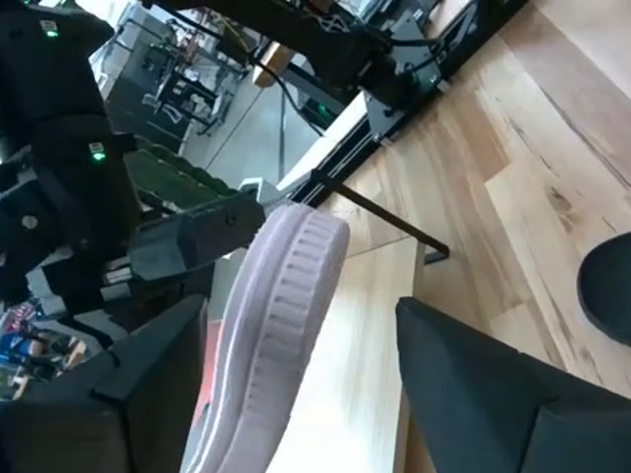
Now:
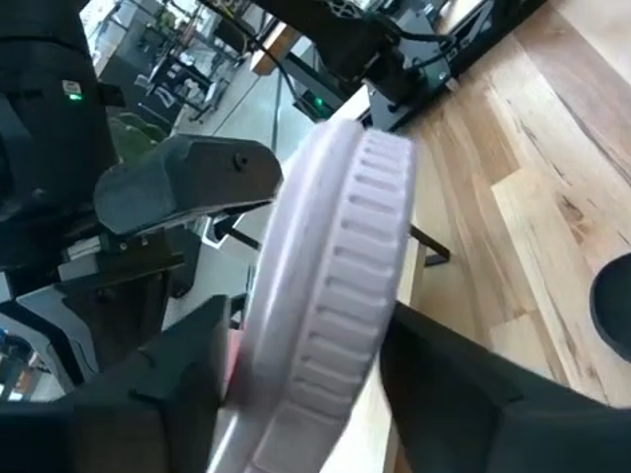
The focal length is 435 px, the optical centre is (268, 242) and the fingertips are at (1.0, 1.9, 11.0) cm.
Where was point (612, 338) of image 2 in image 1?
[599, 320]
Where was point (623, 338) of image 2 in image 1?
[609, 319]
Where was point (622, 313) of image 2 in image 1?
[608, 296]
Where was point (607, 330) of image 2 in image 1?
[594, 312]
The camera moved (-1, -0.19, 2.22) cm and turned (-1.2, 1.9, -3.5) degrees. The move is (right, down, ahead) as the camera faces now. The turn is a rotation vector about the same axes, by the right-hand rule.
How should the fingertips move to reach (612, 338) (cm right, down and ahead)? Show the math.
In image 1: (599, 320)
Lens distortion: small
Corrected for the turn = (599, 320) rotated by (1.2, -1.9, 3.5) degrees = (571, 328)
Disparity in x = 571 - 612 = -41 px
Pixels from centre = 571 - 268 = 303 px
Depth = (focal length * move right - pixels from centre * move ahead) / disparity = (435 * (-1) - 303 * 2.22) / (-41) = (-435 - 672.66) / (-41) = -1107.66 / (-41) = 27.0 cm
Right of the camera ~ 21.7 cm
Down from the camera ~ 6.1 cm
Offset = (right, down, depth) - fingertips = (21.7, 6.1, 27.0) - (1.0, 1.9, 11.0) = (20.7, 4.2, 16.0) cm
Between the fingers? no
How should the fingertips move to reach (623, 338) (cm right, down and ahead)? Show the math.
In image 1: (609, 319)
Lens distortion: small
Corrected for the turn = (609, 319) rotated by (1.2, -1.9, 3.5) degrees = (580, 327)
Disparity in x = 580 - 623 = -43 px
Pixels from centre = 580 - 268 = 312 px
Depth = (focal length * move right - pixels from centre * move ahead) / disparity = (435 * (-1) - 312 * 2.22) / (-43) = (-435 - 692.64) / (-43) = -1127.64 / (-43) = 26.2 cm
Right of the camera ~ 21.7 cm
Down from the camera ~ 5.9 cm
Offset = (right, down, depth) - fingertips = (21.7, 5.9, 26.2) - (1.0, 1.9, 11.0) = (20.7, 4.0, 15.2) cm
Between the fingers? no
